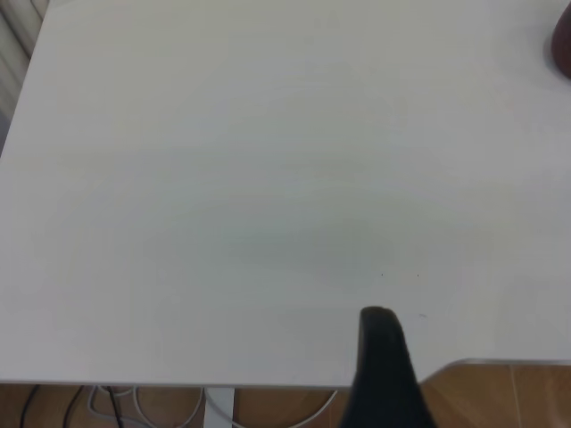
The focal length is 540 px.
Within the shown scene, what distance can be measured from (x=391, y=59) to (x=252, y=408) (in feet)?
3.153

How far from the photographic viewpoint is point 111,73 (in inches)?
23.90

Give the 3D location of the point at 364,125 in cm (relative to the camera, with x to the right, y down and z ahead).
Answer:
(7.5, -9.8, 56.1)

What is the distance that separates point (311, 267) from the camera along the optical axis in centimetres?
49.3

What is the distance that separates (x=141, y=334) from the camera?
47.3 centimetres

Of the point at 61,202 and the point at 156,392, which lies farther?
the point at 156,392

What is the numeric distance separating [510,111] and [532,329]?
227mm

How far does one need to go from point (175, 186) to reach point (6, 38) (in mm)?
279

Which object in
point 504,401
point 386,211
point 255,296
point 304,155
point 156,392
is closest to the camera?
point 255,296

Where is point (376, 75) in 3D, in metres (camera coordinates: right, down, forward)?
(0.092, -0.157, 0.590)

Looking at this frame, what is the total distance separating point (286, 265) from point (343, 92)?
206 mm

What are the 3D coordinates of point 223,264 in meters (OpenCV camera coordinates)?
(-0.062, 0.040, 0.498)

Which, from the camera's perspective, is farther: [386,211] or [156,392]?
[156,392]

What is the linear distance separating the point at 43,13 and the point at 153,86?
0.192m

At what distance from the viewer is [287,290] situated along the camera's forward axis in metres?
0.484

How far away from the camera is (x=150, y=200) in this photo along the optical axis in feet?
1.744

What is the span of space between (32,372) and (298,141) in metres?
0.320

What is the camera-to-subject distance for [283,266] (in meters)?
0.495

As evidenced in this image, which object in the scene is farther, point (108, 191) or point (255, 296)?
point (108, 191)

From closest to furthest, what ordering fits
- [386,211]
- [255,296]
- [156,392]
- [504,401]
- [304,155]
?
[255,296] → [386,211] → [304,155] → [504,401] → [156,392]

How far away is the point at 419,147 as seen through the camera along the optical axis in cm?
54.6

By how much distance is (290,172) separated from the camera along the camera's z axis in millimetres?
539

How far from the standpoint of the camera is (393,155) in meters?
0.543
